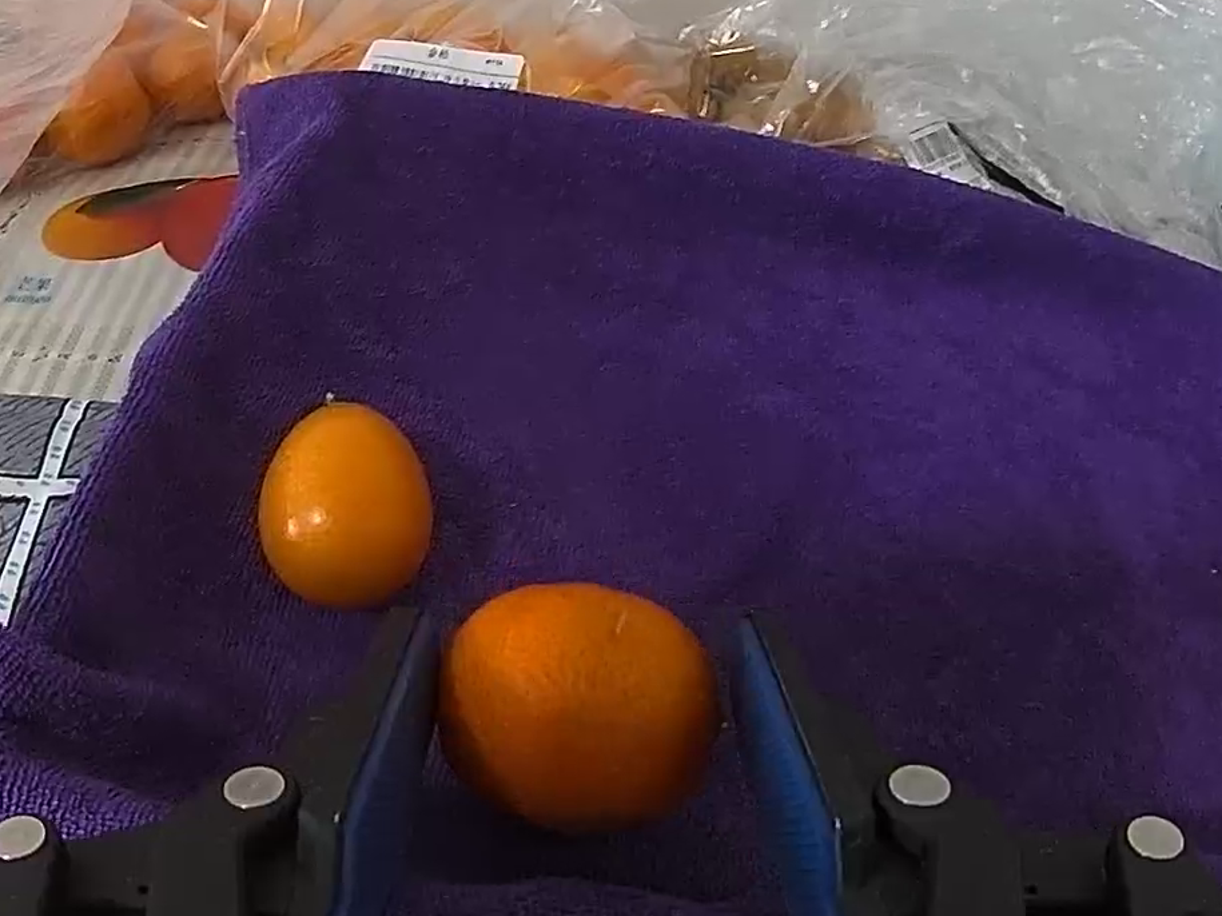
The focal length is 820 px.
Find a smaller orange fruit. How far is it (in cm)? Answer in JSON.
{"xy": [346, 502], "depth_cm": 13.2}
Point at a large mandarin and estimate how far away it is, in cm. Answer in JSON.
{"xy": [580, 703], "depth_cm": 9.8}
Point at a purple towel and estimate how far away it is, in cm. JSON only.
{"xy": [733, 349], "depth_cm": 21.0}
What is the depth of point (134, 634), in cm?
11.3
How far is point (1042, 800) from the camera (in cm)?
13.4
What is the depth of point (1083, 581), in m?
0.17
